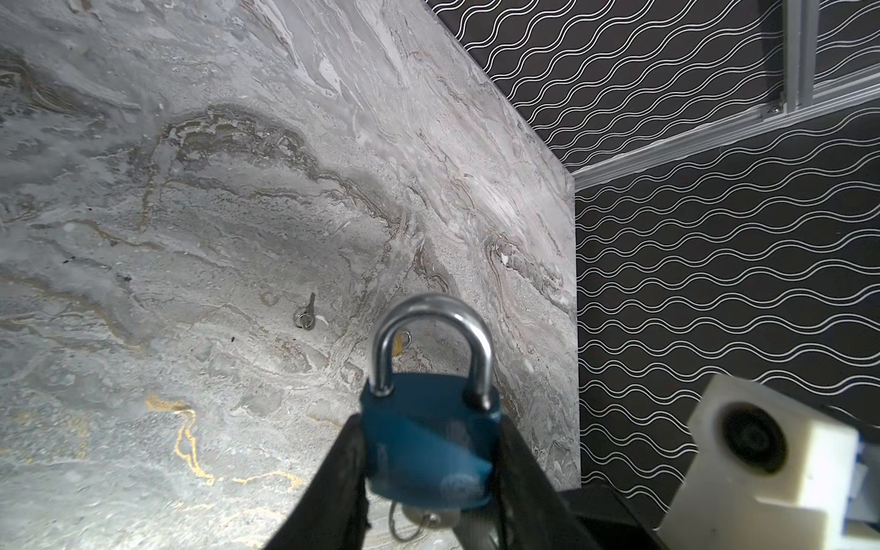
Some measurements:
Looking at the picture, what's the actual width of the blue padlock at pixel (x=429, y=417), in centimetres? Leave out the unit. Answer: 3.7
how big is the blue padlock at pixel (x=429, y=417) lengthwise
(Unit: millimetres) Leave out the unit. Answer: 54
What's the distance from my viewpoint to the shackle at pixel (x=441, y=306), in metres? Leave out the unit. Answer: 0.072
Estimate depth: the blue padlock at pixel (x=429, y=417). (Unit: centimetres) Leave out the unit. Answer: 7.9
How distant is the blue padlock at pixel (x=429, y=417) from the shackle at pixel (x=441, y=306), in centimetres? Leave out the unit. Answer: 2.8
